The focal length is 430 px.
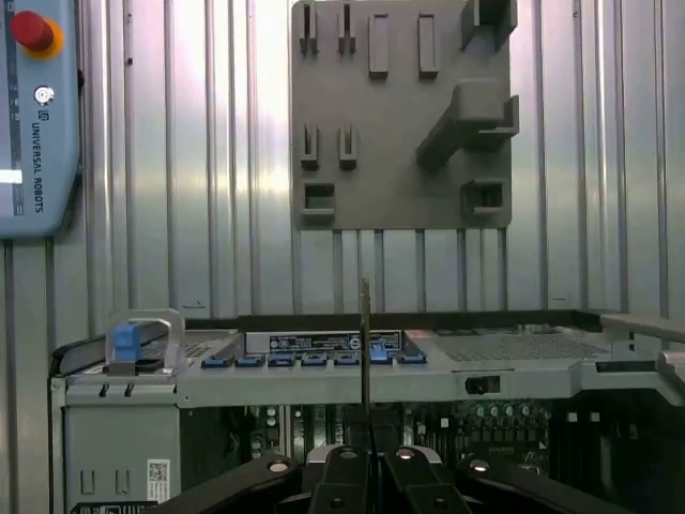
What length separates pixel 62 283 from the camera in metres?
0.40

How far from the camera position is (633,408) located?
343 millimetres

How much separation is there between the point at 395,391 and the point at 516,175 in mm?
271

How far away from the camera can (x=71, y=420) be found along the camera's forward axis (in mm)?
238

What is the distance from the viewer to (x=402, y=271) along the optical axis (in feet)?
1.33

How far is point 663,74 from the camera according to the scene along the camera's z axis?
1.344ft

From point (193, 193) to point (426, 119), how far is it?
23.3 centimetres

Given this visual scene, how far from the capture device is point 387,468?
0.373ft

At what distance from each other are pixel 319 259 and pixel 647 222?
0.32 metres

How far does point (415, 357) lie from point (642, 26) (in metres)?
0.41

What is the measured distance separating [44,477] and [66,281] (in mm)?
186

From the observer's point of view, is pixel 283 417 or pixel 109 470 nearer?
pixel 109 470

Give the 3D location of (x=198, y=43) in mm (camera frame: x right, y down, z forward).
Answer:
(-137, -213, 406)

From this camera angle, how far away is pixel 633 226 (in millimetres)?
408

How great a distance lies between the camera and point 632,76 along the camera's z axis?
1.344 feet

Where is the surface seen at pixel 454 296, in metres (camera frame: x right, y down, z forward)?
(0.109, 0.031, 0.407)

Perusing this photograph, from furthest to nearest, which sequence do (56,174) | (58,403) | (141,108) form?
1. (141,108)
2. (56,174)
3. (58,403)

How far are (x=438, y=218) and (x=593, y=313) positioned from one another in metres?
0.16

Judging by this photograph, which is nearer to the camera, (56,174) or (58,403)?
(58,403)

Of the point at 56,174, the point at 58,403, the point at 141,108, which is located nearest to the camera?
the point at 58,403

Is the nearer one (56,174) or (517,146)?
(56,174)

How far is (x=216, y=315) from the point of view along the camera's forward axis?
40.5cm

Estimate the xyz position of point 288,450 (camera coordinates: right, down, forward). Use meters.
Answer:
(-0.046, 0.165, 0.374)
